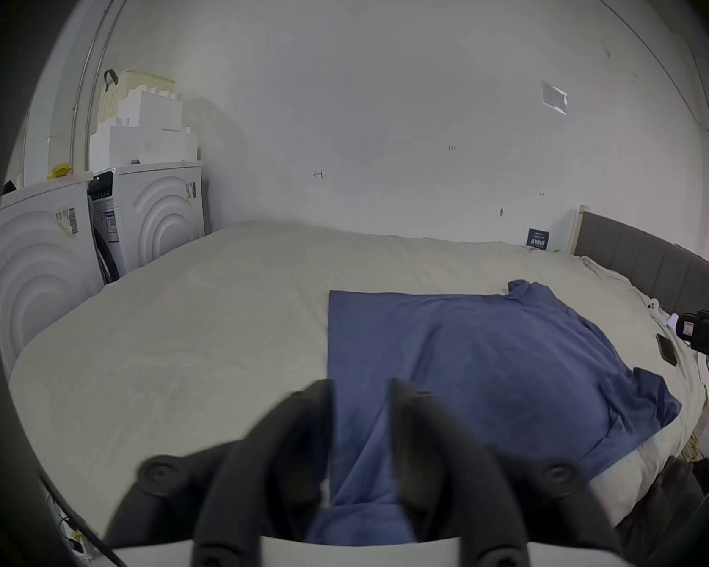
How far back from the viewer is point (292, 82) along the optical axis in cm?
86.9

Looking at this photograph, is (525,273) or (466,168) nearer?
(525,273)

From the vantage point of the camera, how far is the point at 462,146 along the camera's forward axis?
97.9 centimetres

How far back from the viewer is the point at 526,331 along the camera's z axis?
400 millimetres

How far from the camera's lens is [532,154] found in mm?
953

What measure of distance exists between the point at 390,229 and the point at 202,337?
1.000 m

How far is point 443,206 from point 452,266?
523 millimetres

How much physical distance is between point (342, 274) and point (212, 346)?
356 mm

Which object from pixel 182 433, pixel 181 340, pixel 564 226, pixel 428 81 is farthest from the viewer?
pixel 564 226

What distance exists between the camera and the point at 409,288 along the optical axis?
0.553 metres

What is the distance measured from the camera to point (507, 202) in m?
1.083

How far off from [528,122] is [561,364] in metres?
1.296

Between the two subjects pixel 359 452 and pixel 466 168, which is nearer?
pixel 359 452

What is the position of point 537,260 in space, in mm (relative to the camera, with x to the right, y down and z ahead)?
(836, -102, 886)

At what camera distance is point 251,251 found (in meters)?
0.711

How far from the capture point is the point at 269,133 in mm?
985

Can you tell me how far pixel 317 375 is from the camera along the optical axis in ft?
1.002

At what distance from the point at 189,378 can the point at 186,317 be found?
163 mm

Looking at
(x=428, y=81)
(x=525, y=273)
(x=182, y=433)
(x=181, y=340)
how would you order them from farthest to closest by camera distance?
1. (x=428, y=81)
2. (x=525, y=273)
3. (x=181, y=340)
4. (x=182, y=433)

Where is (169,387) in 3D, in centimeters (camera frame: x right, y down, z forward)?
(-24.8, 14.1, 24.1)

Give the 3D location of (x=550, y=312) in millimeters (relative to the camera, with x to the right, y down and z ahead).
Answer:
(477, 75, 458)

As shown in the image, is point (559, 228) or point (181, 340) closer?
point (181, 340)

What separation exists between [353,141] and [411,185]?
0.352m
